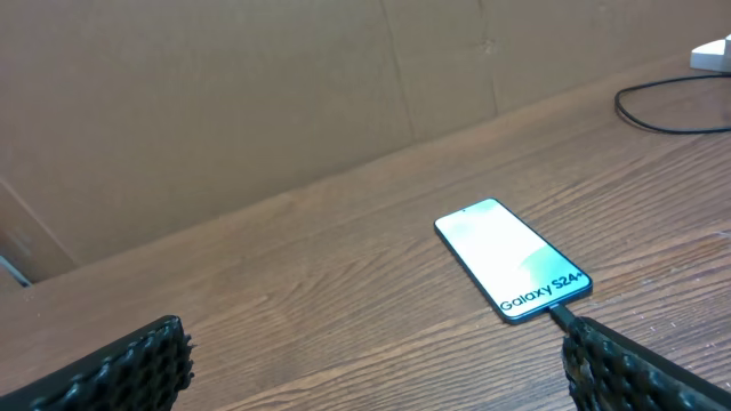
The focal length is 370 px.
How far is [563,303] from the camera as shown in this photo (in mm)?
281

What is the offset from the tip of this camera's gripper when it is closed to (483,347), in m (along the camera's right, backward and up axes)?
(0.088, -0.180, -0.071)

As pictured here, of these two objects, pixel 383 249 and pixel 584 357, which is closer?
pixel 584 357

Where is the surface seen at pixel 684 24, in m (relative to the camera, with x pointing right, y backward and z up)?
(0.538, -0.622, 0.308)

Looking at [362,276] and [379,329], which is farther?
[362,276]

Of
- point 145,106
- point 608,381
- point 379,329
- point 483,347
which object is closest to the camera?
point 608,381

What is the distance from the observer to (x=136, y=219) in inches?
25.65

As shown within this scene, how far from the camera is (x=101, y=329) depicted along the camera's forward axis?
0.45 m

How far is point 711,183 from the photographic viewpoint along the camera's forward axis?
0.34 m

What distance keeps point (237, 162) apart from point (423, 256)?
0.39m

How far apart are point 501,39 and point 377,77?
206mm

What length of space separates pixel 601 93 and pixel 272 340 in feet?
1.98

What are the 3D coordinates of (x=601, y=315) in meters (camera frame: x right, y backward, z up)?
(0.170, -0.267, -0.079)

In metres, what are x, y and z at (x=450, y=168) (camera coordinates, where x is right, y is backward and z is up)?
(0.118, -0.524, 0.054)

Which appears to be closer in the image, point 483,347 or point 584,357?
point 584,357

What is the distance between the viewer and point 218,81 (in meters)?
0.56

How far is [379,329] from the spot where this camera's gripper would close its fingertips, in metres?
0.24

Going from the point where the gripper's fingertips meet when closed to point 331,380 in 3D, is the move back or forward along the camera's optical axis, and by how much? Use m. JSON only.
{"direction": "forward", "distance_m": 0.196}

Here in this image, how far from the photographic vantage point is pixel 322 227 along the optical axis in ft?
1.63

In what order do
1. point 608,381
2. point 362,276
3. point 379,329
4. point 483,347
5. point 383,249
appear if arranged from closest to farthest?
point 608,381, point 483,347, point 379,329, point 362,276, point 383,249

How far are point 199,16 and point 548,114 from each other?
53.6cm

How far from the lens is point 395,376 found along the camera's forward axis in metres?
0.28

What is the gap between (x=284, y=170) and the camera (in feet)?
2.10

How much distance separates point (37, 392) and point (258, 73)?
22.20 inches

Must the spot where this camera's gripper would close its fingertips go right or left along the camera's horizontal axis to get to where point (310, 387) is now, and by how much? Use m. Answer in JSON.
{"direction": "left", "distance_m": 0.043}

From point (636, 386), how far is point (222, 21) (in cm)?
60.0

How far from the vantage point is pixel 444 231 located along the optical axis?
398mm
